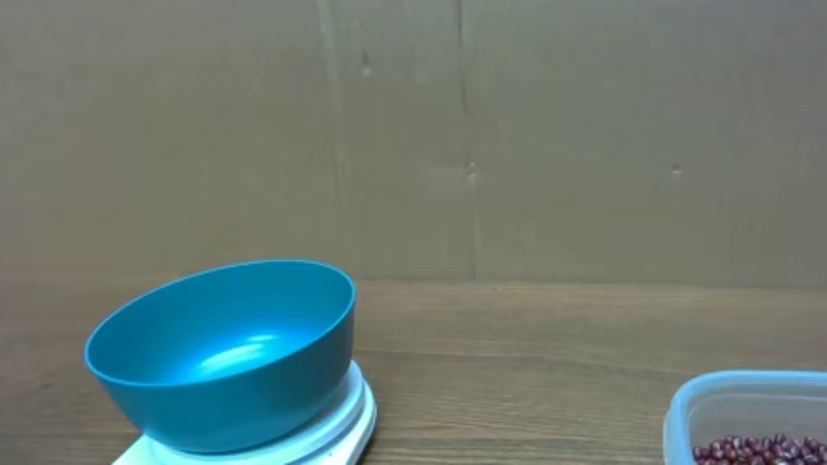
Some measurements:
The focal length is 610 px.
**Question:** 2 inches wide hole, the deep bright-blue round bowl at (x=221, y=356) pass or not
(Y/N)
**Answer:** N

